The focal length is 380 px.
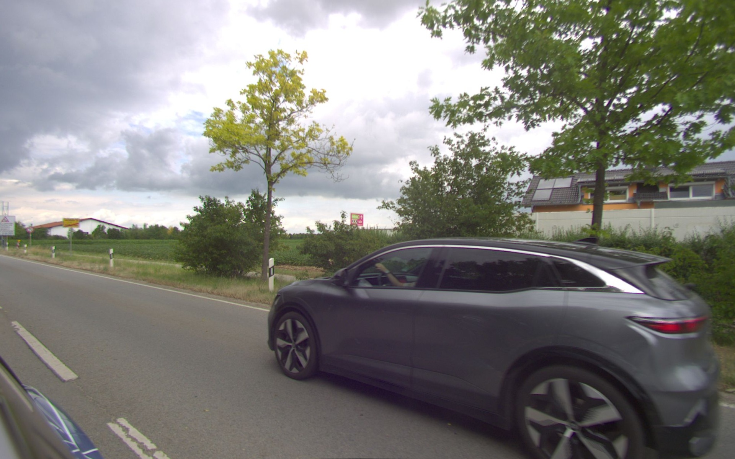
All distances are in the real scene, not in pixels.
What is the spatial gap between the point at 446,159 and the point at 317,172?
5.60 meters

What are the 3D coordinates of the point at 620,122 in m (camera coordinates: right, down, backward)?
(4.10, -1.63, -6.06)

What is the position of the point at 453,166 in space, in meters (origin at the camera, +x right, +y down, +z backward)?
(1.99, -1.29, -8.27)

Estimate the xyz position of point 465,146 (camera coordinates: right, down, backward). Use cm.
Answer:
(254, -196, -939)

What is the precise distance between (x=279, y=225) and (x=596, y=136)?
1051 cm

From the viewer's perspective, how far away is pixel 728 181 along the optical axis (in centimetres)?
2061

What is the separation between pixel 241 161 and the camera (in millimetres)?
12125

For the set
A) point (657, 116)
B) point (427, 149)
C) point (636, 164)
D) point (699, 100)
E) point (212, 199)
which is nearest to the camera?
point (699, 100)

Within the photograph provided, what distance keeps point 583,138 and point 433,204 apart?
271cm

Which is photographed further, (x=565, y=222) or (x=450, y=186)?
(x=565, y=222)

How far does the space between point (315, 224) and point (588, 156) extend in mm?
6716

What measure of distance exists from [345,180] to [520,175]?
606 centimetres

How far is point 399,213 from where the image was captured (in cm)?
888

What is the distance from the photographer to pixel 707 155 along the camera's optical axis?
5346 mm

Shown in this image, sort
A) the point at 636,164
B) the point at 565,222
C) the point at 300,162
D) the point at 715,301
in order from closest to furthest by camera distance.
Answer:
the point at 715,301
the point at 636,164
the point at 565,222
the point at 300,162

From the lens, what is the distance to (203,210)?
12979mm

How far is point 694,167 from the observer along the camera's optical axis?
5505mm

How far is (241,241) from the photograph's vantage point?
12.6 m

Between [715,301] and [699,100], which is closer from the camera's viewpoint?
[715,301]

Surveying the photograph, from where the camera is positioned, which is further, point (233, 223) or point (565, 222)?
point (233, 223)

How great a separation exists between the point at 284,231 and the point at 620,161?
9.91 m

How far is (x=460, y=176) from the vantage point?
28.2 ft

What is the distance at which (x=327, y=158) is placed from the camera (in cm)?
1163
